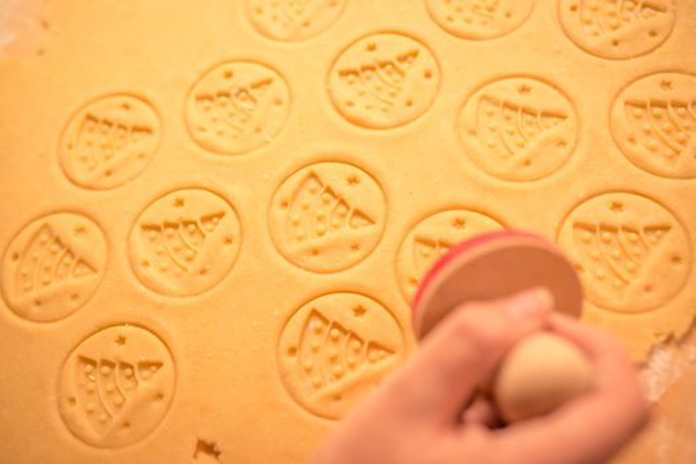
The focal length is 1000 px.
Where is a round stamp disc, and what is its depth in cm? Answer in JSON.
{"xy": [495, 276], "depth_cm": 40.8}
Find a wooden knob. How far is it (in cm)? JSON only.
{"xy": [540, 377], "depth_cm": 37.3}
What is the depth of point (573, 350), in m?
0.379
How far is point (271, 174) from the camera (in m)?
0.579
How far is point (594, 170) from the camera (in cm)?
54.7
